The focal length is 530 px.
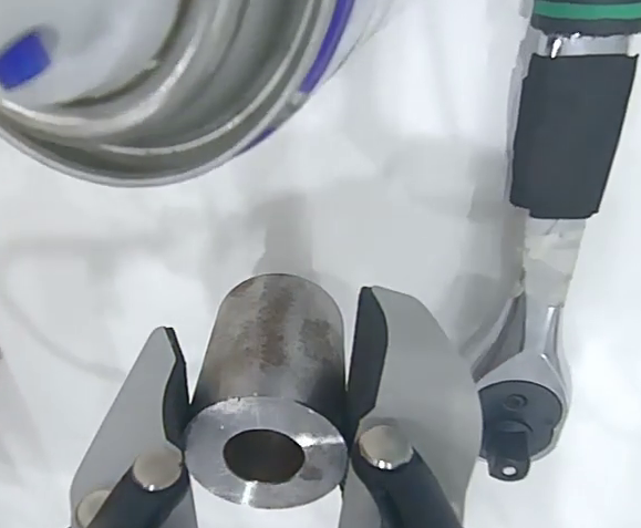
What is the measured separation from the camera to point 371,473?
82 millimetres

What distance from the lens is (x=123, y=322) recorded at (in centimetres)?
18.8

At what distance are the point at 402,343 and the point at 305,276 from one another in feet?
0.204

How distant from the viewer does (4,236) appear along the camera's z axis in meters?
0.179

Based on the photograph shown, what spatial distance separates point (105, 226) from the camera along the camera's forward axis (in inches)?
6.67

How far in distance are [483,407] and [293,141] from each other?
8.9cm

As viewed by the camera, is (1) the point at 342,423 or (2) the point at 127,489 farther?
(1) the point at 342,423

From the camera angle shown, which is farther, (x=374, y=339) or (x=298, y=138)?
(x=298, y=138)

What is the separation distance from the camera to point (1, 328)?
201mm

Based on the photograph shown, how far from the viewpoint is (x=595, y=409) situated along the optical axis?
0.550ft

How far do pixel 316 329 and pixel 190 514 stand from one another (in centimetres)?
4.8

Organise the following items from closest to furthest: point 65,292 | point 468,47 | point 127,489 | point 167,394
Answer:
point 127,489, point 167,394, point 468,47, point 65,292

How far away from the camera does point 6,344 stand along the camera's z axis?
0.205 meters

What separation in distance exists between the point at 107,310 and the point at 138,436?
104mm

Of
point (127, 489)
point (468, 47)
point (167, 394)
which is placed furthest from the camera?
point (468, 47)

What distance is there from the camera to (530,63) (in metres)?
0.114

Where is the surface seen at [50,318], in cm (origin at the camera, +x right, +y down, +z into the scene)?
(-10.2, 2.3, 19.4)

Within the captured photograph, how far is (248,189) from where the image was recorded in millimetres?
154

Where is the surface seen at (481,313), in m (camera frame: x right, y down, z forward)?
(0.047, 0.017, 0.159)

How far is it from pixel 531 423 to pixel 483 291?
0.127 feet

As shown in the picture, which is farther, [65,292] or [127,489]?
[65,292]

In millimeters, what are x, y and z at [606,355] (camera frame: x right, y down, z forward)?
(83, 29, 158)
